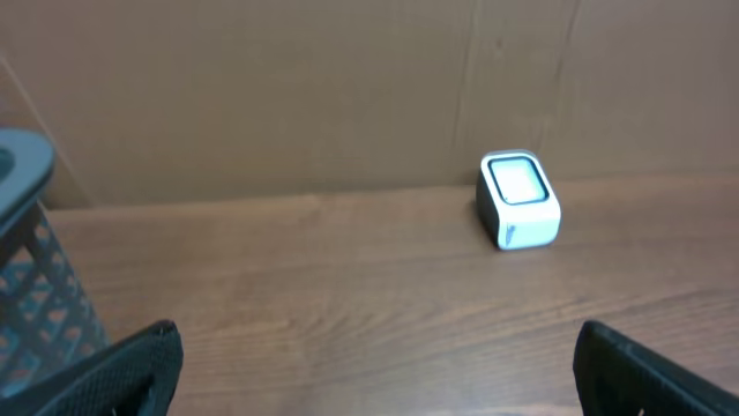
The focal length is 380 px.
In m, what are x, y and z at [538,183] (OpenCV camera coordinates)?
(0.236, -0.037, 0.529)

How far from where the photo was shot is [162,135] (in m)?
0.593

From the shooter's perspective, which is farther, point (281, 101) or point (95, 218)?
point (95, 218)

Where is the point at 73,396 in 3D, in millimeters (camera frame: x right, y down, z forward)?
(-49, 31, 61)

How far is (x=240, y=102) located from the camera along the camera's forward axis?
0.562 meters

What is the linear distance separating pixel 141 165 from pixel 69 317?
448 millimetres

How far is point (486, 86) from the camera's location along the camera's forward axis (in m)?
0.558

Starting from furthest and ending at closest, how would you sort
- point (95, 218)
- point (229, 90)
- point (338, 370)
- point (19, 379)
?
point (95, 218) > point (229, 90) > point (338, 370) > point (19, 379)

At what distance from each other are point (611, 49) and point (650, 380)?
607 millimetres

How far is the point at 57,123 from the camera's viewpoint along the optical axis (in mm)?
576

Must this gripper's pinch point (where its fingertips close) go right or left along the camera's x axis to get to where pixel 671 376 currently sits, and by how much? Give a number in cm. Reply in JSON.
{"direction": "right", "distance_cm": 5.6}

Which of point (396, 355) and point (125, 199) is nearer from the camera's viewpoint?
point (396, 355)

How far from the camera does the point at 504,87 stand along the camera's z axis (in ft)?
1.840

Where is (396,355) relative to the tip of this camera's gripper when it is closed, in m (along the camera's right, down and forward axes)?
(0.028, 0.126, 0.314)

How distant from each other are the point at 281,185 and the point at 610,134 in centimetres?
56.3

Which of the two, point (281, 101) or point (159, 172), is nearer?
point (281, 101)

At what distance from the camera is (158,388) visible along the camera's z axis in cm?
8.4

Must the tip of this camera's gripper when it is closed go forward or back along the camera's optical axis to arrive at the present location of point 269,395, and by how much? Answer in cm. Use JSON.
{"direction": "forward", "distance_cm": 28.2}

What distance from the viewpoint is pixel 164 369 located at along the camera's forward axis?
0.087m

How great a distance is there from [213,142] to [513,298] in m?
0.504

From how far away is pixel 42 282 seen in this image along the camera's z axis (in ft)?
0.729

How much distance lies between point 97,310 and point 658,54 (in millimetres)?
842

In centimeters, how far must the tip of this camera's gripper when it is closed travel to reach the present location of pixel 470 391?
33.4

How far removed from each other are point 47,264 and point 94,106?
443 millimetres

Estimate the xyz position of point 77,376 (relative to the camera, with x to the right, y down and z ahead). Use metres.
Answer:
(-0.051, 0.029, 0.065)

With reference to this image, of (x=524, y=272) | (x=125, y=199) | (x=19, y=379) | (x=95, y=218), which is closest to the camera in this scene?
(x=19, y=379)

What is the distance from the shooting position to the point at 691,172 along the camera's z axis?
67.2 cm
